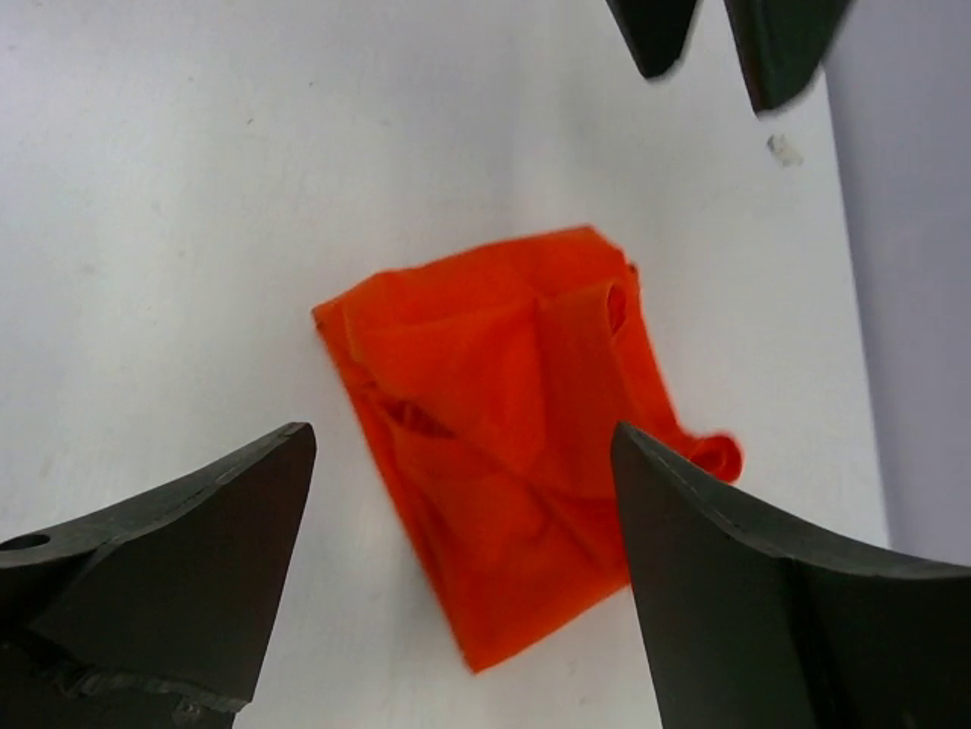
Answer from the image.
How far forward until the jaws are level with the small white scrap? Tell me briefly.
34.3 cm from the fingertips.
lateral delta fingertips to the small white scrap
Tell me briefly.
Roughly 23.9 cm right for the small white scrap.
